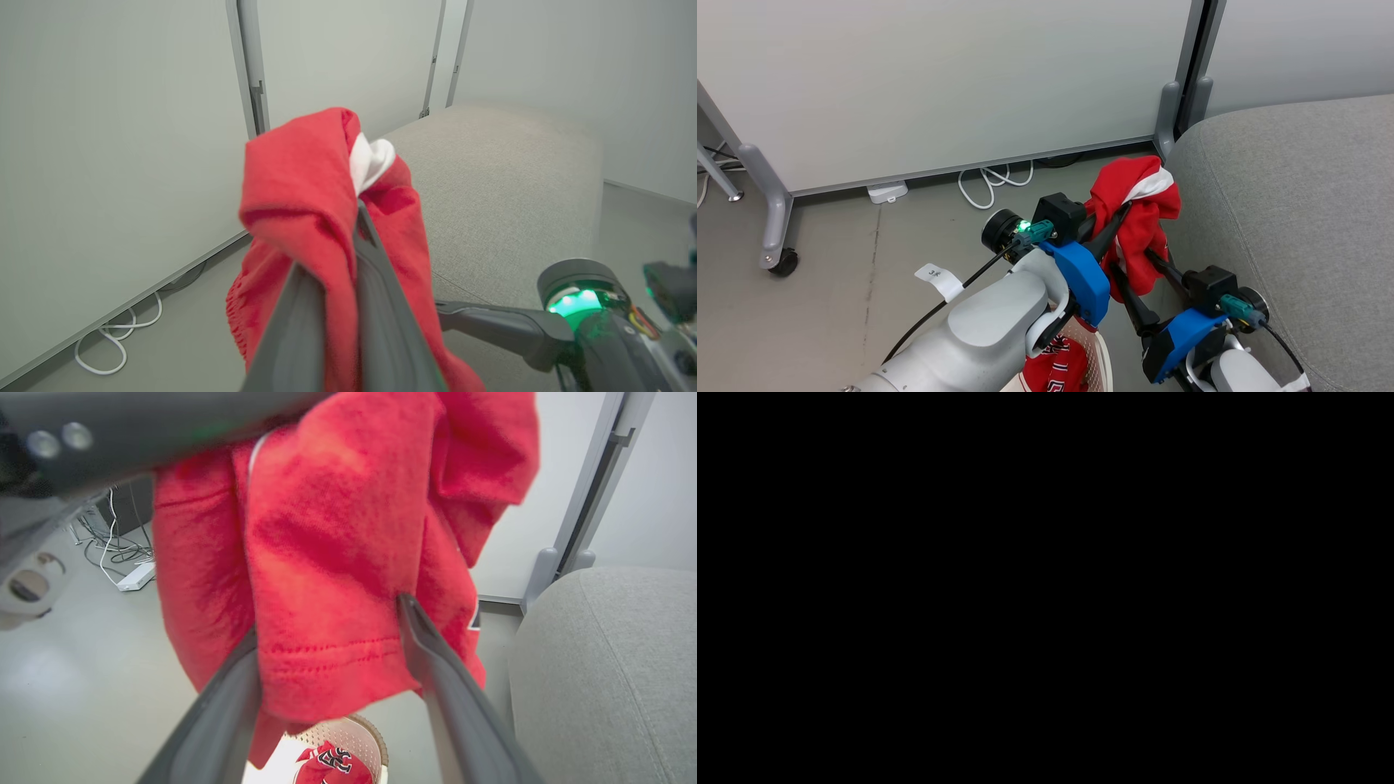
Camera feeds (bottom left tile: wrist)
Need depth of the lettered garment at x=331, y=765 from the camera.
approx. 386mm
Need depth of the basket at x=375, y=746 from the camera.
approx. 392mm
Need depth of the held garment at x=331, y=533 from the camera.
approx. 69mm
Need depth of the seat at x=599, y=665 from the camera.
approx. 274mm
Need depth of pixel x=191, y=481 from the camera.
approx. 66mm
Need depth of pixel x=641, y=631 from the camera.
approx. 272mm
